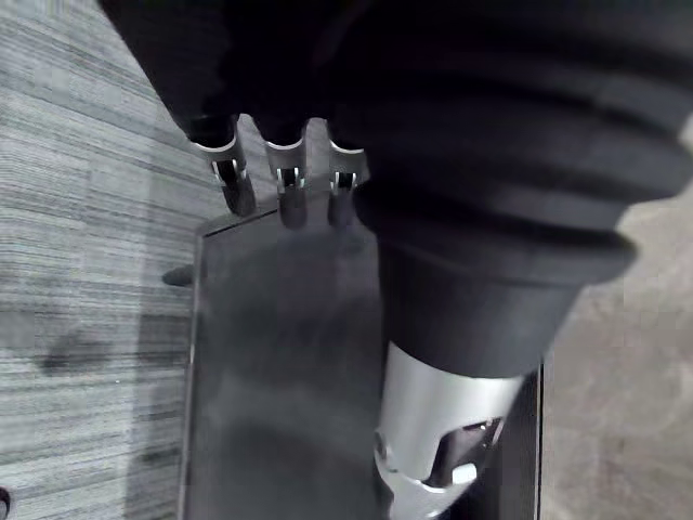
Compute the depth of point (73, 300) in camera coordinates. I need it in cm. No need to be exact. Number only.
50
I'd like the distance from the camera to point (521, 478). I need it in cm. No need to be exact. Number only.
12
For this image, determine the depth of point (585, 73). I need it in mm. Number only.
36
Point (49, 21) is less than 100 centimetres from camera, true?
Yes.
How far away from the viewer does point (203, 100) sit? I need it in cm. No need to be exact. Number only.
7
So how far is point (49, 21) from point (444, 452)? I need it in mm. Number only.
779
